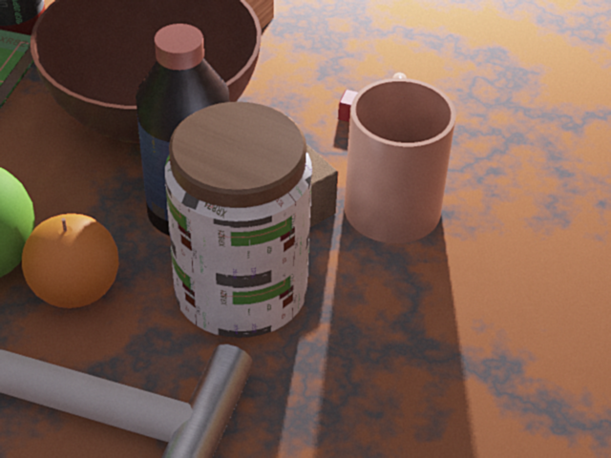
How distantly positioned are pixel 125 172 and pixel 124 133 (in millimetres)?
41

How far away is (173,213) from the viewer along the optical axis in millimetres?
703

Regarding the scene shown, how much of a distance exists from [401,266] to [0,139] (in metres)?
0.319

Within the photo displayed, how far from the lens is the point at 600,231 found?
835mm

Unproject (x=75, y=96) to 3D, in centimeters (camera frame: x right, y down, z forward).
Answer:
(-15.9, -9.1, 81.5)

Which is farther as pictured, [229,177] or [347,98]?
[347,98]

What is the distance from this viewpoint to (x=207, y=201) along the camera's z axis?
0.674 metres

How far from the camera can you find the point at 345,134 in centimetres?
90.0

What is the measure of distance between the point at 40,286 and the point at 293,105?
10.78 inches

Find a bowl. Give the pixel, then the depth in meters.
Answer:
[124,52], 0.939 meters

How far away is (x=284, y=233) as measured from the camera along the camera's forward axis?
69.8cm

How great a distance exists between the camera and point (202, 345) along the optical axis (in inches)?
29.71

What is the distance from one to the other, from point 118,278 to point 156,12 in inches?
9.95

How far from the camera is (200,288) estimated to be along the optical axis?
72.8cm

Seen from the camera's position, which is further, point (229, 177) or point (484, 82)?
point (484, 82)

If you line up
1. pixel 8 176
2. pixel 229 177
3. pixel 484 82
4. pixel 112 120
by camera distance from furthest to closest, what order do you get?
pixel 484 82, pixel 112 120, pixel 8 176, pixel 229 177

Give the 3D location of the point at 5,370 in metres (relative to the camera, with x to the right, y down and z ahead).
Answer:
(-0.180, 0.085, 0.707)

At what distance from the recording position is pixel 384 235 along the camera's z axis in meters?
0.817
